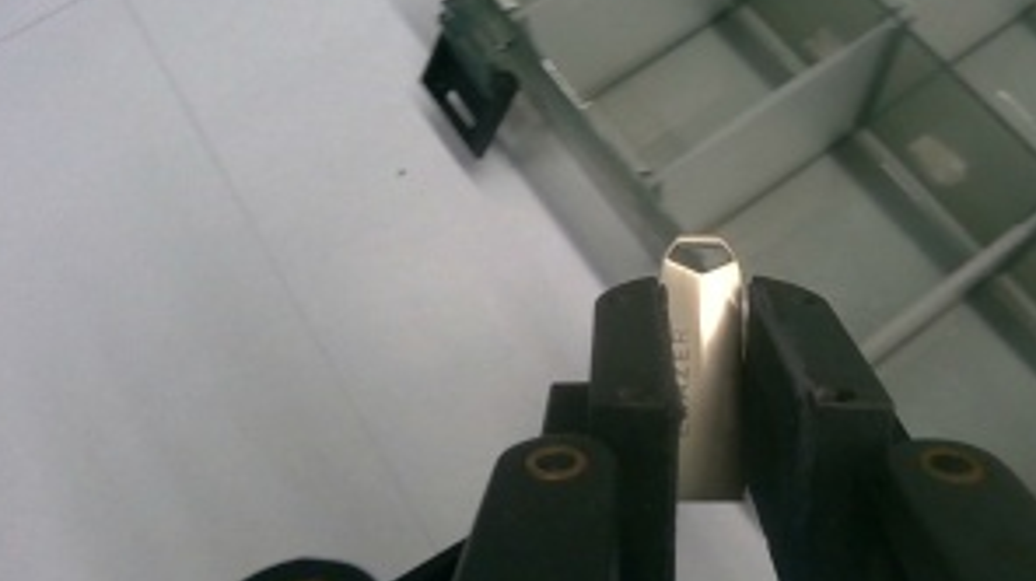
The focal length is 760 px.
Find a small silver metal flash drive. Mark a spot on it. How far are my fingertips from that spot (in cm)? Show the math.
Where the fingertips would meet: pixel (695, 351), depth ≈ 11.2 cm
Small silver metal flash drive: pixel (701, 278), depth ≈ 9.2 cm
Forward = object depth − fingertip depth = 9.2 − 11.2 = -2.0 cm
Right of the fingertips ≈ -0.1 cm
Down from the fingertips ≈ -1.0 cm
Distance = √(forward² + right² + down²) = √((-2.0)² + (-0.1)² + (-1.0)²) = 2.2 cm
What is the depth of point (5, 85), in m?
0.212
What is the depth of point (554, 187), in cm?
19.2
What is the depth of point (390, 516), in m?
0.169
